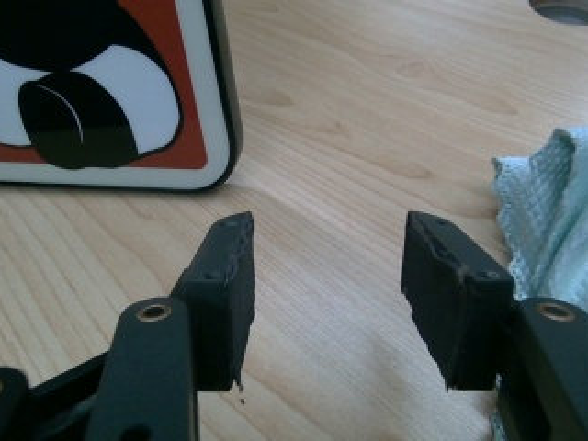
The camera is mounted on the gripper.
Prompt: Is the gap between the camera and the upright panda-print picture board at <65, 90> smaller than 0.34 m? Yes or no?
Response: yes

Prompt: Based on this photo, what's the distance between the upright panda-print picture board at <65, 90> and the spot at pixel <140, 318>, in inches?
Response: Estimated: 5.3 in.

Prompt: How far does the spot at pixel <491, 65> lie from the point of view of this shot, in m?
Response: Estimated at 0.212 m.

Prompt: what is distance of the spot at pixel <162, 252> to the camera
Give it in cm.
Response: Looks like 17.3 cm.

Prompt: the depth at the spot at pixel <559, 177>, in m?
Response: Looks like 0.134 m.

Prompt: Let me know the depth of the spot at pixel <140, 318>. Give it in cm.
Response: It's 6.6 cm away.

